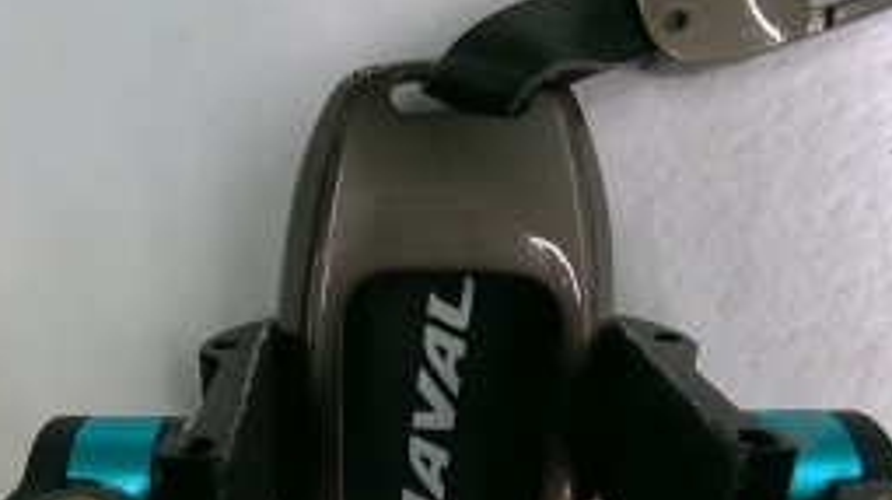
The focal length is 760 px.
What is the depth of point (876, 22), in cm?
10.9
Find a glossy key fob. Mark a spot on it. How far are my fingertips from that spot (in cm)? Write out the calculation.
Where the fingertips would meet: pixel (419, 393), depth ≈ 11.2 cm
Glossy key fob: pixel (446, 260), depth ≈ 8.5 cm
Forward = object depth − fingertip depth = 8.5 − 11.2 = -2.7 cm
Right of the fingertips ≈ 0.1 cm
Down from the fingertips ≈ -1.6 cm
Straight-line distance = √(forward² + right² + down²) = √((-2.7)² + 0.1² + (-1.6)²) = 3.1 cm
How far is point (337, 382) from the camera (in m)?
0.090
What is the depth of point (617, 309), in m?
0.123
